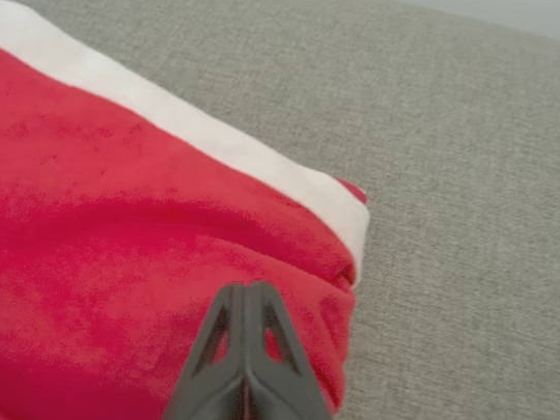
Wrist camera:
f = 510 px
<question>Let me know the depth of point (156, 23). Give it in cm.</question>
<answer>About 23.6 centimeters</answer>
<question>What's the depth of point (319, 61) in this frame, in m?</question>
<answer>About 0.234 meters</answer>
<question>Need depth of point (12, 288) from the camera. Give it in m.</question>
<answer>About 0.122 meters</answer>
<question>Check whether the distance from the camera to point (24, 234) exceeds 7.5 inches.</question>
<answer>No</answer>
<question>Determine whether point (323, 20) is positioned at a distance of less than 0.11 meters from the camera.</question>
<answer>No</answer>
